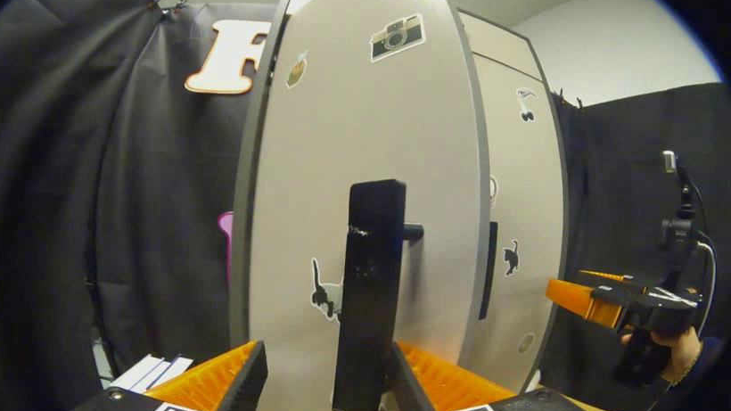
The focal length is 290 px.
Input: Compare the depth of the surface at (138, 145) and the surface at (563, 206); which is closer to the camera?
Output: the surface at (563, 206)
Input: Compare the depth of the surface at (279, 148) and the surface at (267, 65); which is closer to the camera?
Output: the surface at (279, 148)
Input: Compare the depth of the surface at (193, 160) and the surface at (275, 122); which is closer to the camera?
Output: the surface at (275, 122)
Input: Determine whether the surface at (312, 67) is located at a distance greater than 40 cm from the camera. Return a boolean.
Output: false
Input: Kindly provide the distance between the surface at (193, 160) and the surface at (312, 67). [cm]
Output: approximately 47.2 cm
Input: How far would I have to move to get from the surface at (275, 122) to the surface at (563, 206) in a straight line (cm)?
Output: approximately 47.1 cm
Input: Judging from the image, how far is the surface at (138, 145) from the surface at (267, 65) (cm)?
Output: approximately 45.8 cm
